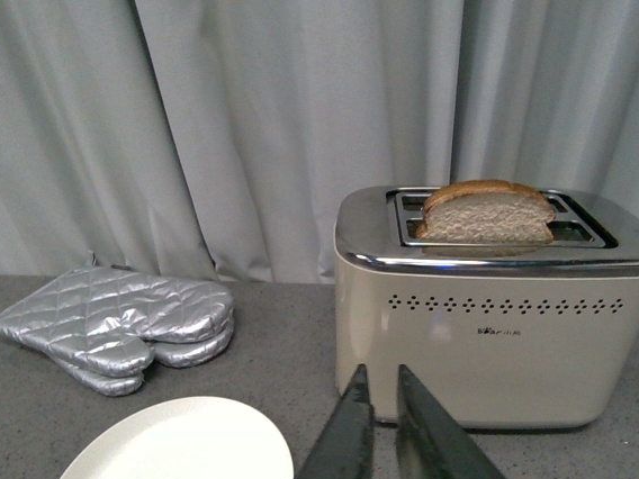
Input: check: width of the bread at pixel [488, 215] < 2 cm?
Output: no
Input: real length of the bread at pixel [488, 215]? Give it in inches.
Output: 3.8 in
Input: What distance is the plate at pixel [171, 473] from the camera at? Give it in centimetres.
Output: 37.8 cm
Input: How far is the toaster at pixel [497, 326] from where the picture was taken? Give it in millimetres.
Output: 339 mm
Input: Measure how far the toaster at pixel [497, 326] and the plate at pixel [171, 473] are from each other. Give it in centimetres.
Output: 29.6 cm
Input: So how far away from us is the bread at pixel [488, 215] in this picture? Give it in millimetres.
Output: 331 mm
